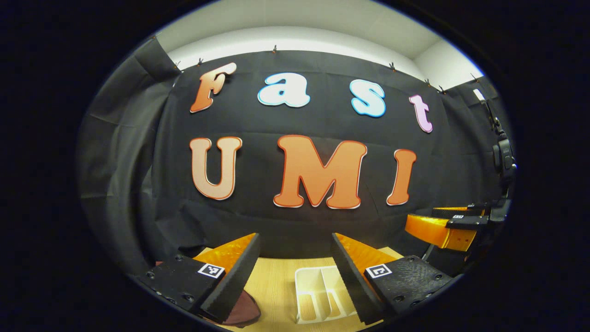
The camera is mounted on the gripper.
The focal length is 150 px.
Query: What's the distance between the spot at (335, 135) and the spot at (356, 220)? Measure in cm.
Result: They're about 48.0 cm apart.
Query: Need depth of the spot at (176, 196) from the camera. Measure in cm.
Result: 60.6 cm.
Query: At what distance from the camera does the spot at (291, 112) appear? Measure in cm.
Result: Around 62.1 cm.
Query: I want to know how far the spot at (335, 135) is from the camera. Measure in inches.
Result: About 25.1 in from the camera.
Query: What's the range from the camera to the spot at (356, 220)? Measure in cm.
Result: The depth is 65.0 cm.
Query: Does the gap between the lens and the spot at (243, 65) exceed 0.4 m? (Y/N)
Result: Y
